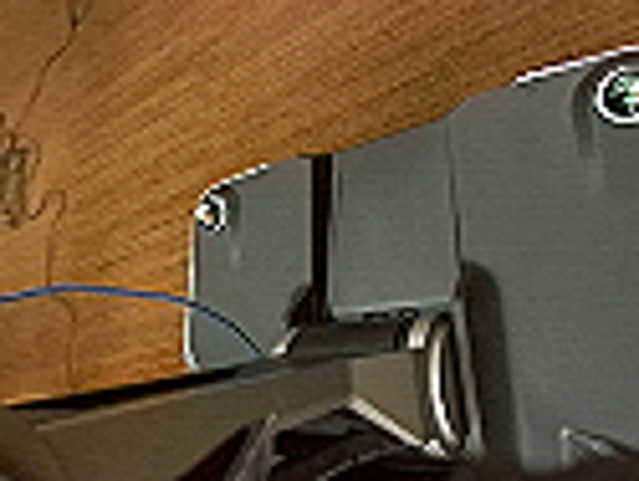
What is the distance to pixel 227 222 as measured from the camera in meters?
0.688

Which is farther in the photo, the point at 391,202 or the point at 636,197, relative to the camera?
the point at 391,202

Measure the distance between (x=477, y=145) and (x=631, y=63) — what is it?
154 mm

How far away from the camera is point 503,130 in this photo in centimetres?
46.5

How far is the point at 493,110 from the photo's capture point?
476 mm

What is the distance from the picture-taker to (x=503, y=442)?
0.400 meters

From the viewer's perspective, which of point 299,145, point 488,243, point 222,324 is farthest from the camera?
point 299,145

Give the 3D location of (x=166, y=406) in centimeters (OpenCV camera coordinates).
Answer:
(-6.6, 7.2, 20.6)

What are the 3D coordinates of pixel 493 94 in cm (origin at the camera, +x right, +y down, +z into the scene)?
(18.6, -15.7, 48.0)

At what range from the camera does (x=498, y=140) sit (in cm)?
46.6

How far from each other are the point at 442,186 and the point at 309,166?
0.185 m

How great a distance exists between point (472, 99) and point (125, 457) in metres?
0.461

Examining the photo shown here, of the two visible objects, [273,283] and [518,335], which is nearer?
[518,335]

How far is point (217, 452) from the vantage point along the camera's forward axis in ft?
0.445

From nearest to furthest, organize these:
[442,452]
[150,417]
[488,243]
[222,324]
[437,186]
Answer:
[150,417] < [442,452] < [488,243] < [437,186] < [222,324]

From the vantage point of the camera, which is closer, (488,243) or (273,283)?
(488,243)

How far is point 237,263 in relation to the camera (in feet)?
2.174

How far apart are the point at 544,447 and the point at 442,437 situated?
0.096 m

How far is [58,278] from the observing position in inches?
46.74

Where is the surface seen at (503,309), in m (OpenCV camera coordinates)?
(0.175, 0.066, 0.425)

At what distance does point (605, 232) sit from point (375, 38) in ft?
1.631

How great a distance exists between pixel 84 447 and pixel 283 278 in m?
0.434

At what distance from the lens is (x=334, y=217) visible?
0.626 meters
